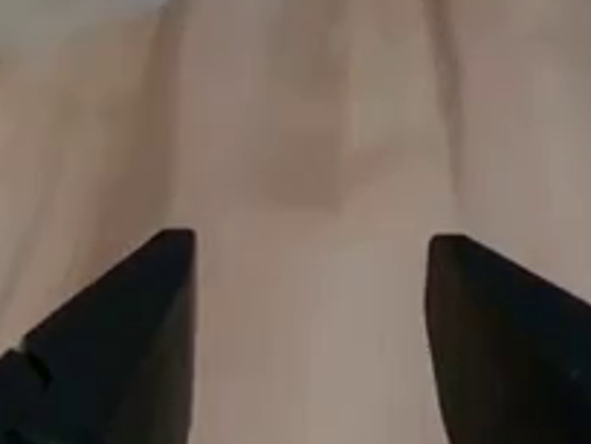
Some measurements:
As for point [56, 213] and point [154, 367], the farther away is point [56, 213].
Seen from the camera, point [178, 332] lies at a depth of nine centimetres.
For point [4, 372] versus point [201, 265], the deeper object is point [201, 265].
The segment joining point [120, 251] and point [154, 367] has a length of twenty-seven centimetres.
